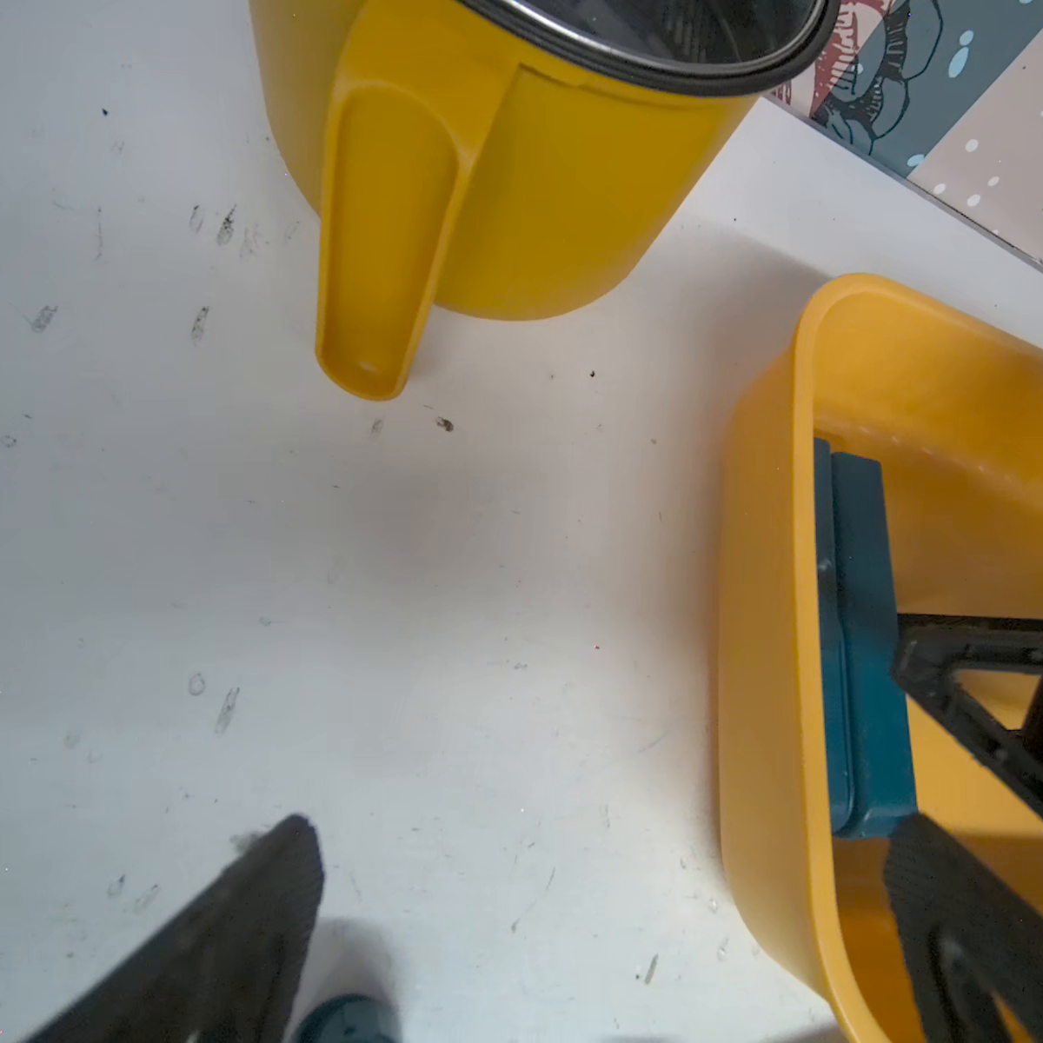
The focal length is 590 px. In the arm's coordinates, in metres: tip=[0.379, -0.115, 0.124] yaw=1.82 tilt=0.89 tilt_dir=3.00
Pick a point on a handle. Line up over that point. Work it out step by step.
Handle: at (422, 81)
Where the gripper would land: (460, 784)
Offset right in the image ≈ -0.042 m
Offset up in the image ≈ 0.127 m
Image right, in the arm's axes = (cos(yaw), sin(yaw)) = (cos(1.82), sin(1.82)) = (-0.247, 0.969)
Image up, in the arm's axes = (-sin(yaw), cos(yaw)) = (-0.969, -0.247)
Move = offset right × image right + offset up × image up = -0.042 × (-0.247, 0.969) + 0.127 × (-0.969, -0.247) = (-0.113, -0.072) m
Target = tip + move = (0.379, -0.115) + (-0.113, -0.072) = (0.266, -0.187) m
Length of the move = √((-0.113)² + (-0.072)²) = 0.134 m
Lined up before the move (within 0.02 m)? 0.134 ≥ 0.02, so no
